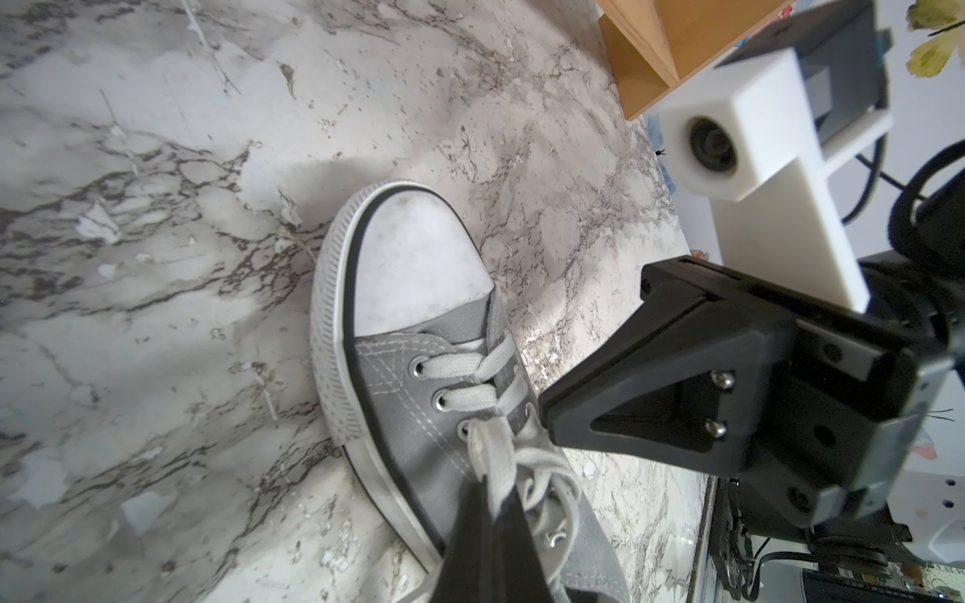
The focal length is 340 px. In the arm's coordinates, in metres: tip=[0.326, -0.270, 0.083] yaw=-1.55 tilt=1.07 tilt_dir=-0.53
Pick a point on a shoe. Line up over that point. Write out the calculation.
Shoe: at (427, 396)
Spot straight below the gripper: (407, 488)
Gap right in the picture ~ 0.002 m
Gap up in the picture ~ 0.031 m
Picture right, in the arm's axes = (cos(yaw), sin(yaw)) = (cos(-1.55), sin(-1.55)) = (0.021, -1.000)
Picture up, in the arm's axes = (-sin(yaw), cos(yaw)) = (1.000, 0.021)
Move = gap right * picture right + gap up * picture up = 0.002 * (0.021, -1.000) + 0.031 * (1.000, 0.021) = (0.031, -0.001) m
New position = tip + move = (0.326, -0.270) + (0.031, -0.001) = (0.357, -0.271) m
Length of the move = sqrt(0.031**2 + (-0.001)**2) = 0.031 m
Lined up before moving (within 0.02 m)? 0.031 >= 0.02, so no
